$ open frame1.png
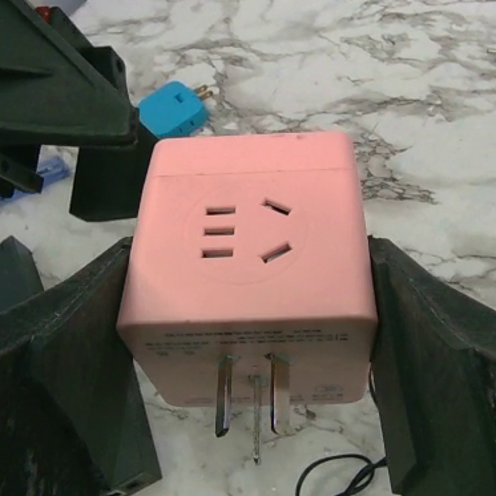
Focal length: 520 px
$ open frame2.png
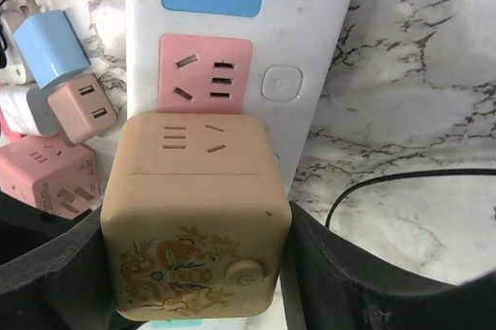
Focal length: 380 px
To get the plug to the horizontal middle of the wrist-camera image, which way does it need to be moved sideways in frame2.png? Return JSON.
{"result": "right"}

